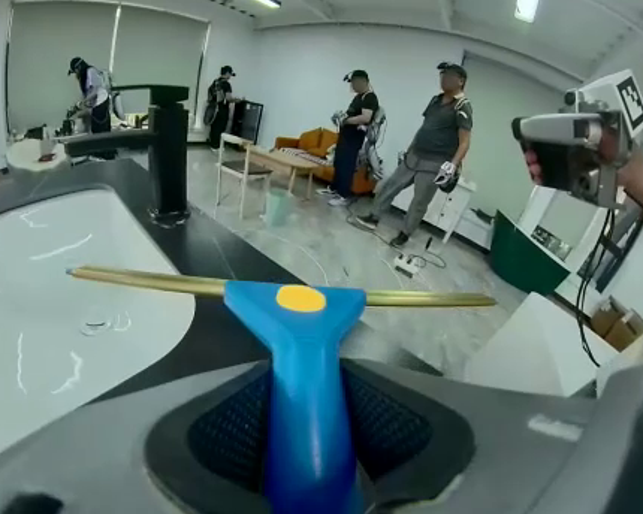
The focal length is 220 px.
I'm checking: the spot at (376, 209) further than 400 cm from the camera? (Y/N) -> N.
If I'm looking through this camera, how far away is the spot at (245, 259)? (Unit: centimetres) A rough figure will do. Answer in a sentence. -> Relative to the camera, the spot at (245, 259) sits at a depth of 26 cm.
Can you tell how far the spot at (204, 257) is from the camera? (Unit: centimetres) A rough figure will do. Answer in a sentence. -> The estimated depth of the spot at (204, 257) from the camera is 24 cm.
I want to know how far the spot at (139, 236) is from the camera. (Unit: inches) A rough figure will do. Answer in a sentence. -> Measured from the camera, the spot at (139, 236) is 10 in away.
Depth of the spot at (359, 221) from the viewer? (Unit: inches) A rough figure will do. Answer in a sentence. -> The distance from the camera to the spot at (359, 221) is 103 in.
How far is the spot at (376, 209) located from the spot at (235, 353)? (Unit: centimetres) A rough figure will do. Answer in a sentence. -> From the spot at (376, 209) to the spot at (235, 353) it is 249 cm.
